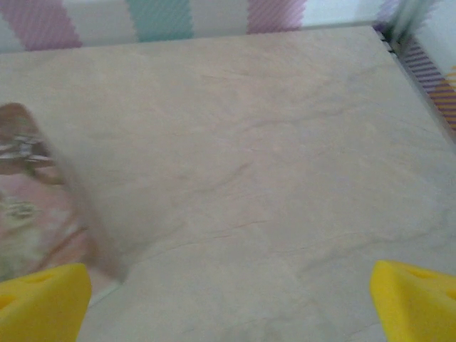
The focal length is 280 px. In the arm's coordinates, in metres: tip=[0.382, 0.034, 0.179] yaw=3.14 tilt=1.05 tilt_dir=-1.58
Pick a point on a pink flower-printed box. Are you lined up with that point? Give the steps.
Pink flower-printed box: at (45, 231)
Where the gripper would land if lowered vertically: (228, 325)
Error right in the picture: about -0.124 m
Error up in the picture: about 0.049 m
Picture right, in the arm's axes = (cos(yaw), sin(yaw)) = (cos(3.14), sin(3.14)) = (-1.000, 0.002)
Picture up, in the arm's axes = (-sin(yaw), cos(yaw)) = (-0.002, -1.000)
Move = error right * picture right + error up * picture up = -0.124 * (-1.000, 0.002) + 0.049 * (-0.002, -1.000) = (0.124, -0.049) m
Target = tip + move = (0.382, 0.034) + (0.124, -0.049) = (0.506, -0.015) m
Distance to move = sqrt(0.124^2 + (-0.049)^2) = 0.133 m
Lined up (within 0.02 m)? 0.133 >= 0.02, so no
